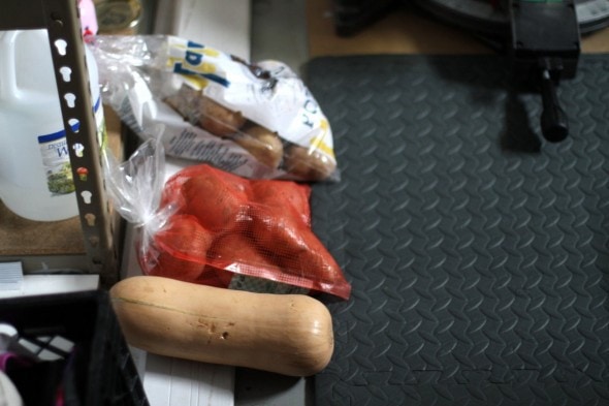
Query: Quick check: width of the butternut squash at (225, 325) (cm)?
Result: It measures about 8.6 centimeters.
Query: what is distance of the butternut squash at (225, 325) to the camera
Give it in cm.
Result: The depth is 150.2 centimeters.
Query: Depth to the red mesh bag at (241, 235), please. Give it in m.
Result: Roughly 1.595 meters from the viewpoint.
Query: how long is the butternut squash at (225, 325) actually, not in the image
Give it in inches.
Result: I'd put the butternut squash at (225, 325) at 10.4 inches.
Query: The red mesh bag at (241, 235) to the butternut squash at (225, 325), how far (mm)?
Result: Close to 140 millimeters.
